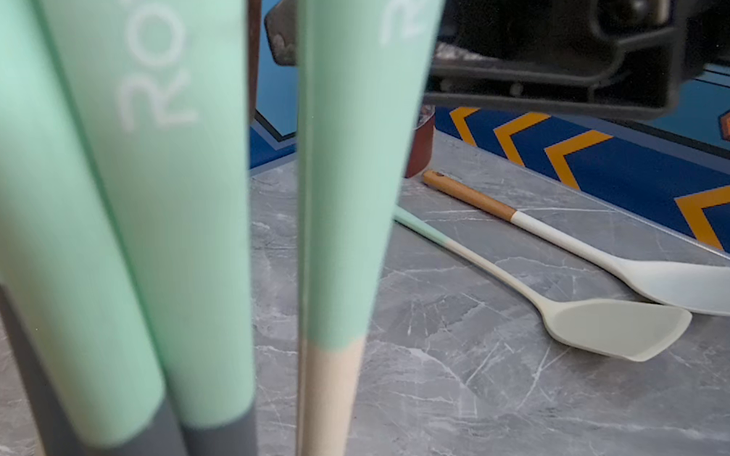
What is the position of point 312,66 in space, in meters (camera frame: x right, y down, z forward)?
(-0.005, -0.014, 0.045)

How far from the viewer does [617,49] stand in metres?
0.12

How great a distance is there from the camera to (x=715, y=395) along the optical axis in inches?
19.35

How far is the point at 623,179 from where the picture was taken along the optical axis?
78.8 centimetres

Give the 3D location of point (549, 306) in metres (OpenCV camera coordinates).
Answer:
(0.166, 0.070, 0.546)

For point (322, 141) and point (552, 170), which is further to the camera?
point (552, 170)

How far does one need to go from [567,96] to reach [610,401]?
15.81 inches

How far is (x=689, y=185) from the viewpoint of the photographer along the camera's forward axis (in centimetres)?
73.7

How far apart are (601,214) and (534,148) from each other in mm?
192

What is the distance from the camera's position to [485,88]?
0.402 feet

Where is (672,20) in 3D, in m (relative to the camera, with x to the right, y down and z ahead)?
(0.057, -0.038, 0.114)

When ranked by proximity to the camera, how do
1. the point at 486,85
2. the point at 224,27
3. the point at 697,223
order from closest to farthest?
1. the point at 224,27
2. the point at 486,85
3. the point at 697,223

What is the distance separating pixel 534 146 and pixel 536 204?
186 millimetres

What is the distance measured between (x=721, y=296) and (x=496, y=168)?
274 millimetres

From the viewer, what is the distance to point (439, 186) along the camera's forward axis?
703mm

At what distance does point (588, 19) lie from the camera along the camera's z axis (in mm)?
117

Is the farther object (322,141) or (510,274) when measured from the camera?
(510,274)

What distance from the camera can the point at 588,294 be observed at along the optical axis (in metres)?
0.57

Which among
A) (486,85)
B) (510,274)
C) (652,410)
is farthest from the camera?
(510,274)

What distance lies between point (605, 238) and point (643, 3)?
58.4cm

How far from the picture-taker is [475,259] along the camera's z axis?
23.08 inches

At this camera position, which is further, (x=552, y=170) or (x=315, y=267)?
(x=552, y=170)

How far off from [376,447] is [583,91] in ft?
1.05
